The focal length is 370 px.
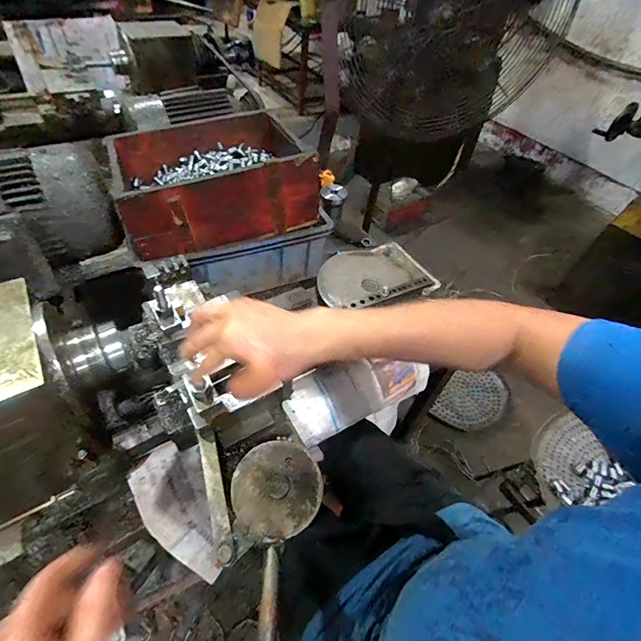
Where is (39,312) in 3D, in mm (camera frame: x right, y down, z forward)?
(-300, -9, 393)

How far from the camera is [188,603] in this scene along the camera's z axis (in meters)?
1.03

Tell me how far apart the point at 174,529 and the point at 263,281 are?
0.47m

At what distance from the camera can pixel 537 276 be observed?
2.00 m

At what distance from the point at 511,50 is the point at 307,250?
7.218ft

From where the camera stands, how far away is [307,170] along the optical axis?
0.68m

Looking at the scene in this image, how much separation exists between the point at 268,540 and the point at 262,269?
51.8 cm

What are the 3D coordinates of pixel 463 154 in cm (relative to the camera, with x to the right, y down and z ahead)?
(96.0, -111.6, 250.7)

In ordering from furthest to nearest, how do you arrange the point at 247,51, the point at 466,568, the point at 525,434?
the point at 525,434
the point at 247,51
the point at 466,568

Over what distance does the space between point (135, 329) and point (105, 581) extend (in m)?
0.38

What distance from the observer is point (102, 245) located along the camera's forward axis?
62.2 centimetres

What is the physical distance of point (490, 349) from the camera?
14.05 inches

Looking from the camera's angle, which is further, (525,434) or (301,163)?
(525,434)

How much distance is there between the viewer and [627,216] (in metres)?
1.53

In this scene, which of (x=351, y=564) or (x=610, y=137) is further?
(x=610, y=137)

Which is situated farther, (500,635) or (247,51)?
(247,51)

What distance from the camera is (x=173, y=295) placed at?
596 millimetres

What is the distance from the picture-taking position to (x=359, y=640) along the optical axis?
448 mm

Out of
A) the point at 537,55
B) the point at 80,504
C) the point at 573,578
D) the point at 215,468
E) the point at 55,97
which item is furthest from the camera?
the point at 537,55

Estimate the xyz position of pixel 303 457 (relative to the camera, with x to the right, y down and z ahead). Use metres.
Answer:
(-0.020, 0.160, 0.438)

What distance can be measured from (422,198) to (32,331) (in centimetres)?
222.9

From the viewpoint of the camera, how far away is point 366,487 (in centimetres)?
61.3

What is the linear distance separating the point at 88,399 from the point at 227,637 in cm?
97.4
